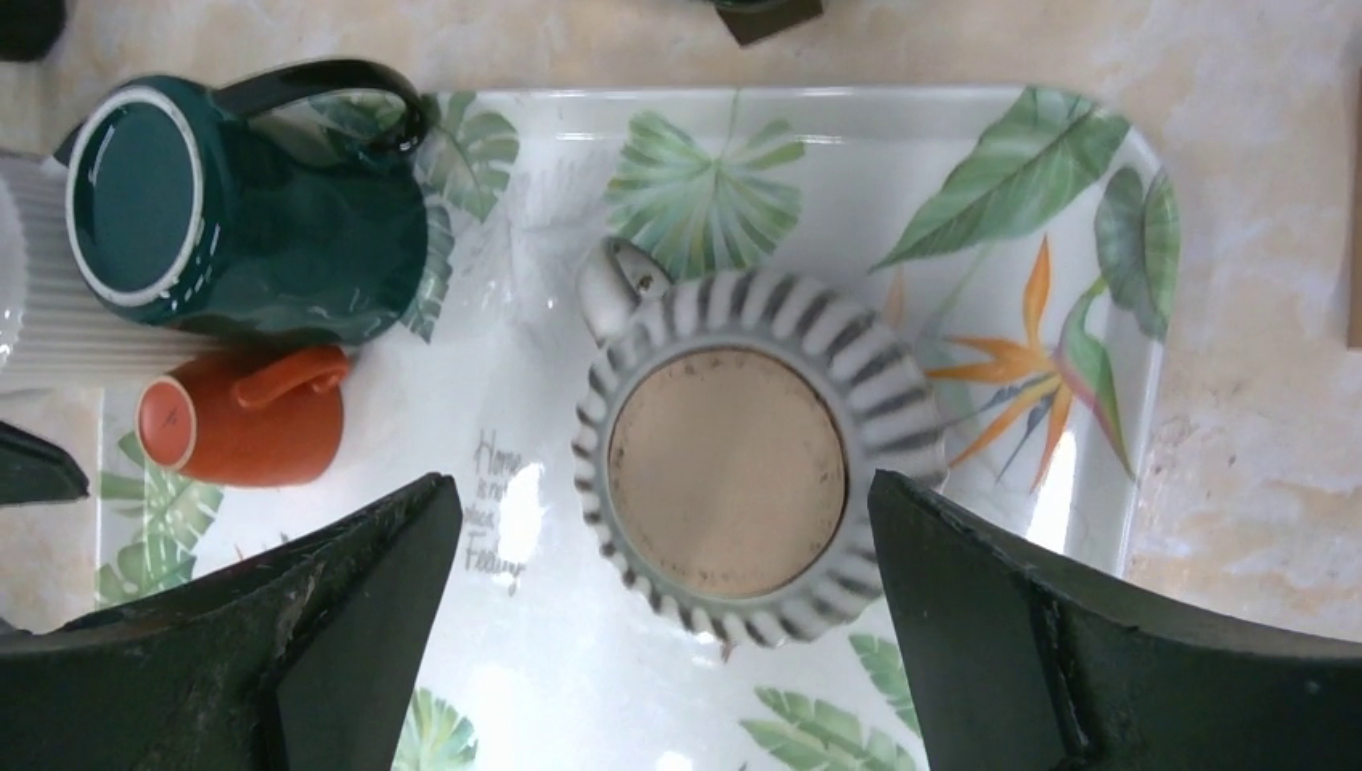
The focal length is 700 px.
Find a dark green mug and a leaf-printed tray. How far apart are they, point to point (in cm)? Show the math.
Dark green mug: at (248, 240), depth ≈ 21.7 cm
Leaf-printed tray: at (972, 201), depth ≈ 21.3 cm
Gap in the image plane ≈ 22.6 cm
Depth gap = 21.7 - 21.3 = 0.4 cm
Distance = √(gap in the image plane² + depth gap²) = √(22.6² + 0.4²) = 22.6 cm
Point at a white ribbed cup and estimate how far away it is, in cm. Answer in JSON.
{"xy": [68, 344], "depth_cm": 25.0}
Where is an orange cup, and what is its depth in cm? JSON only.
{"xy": [243, 413], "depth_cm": 26.9}
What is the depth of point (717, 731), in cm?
25.0
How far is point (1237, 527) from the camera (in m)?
0.197
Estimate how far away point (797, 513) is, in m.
0.156
